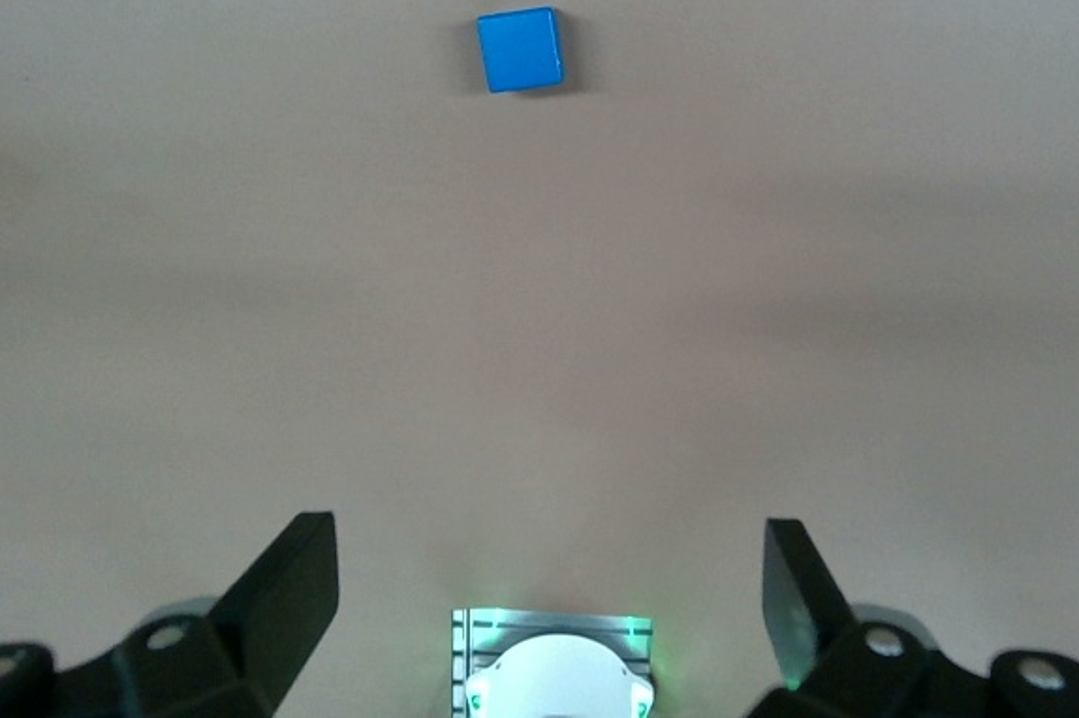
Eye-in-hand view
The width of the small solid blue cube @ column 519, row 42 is 51 mm.
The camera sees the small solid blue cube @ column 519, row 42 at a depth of 477 mm.
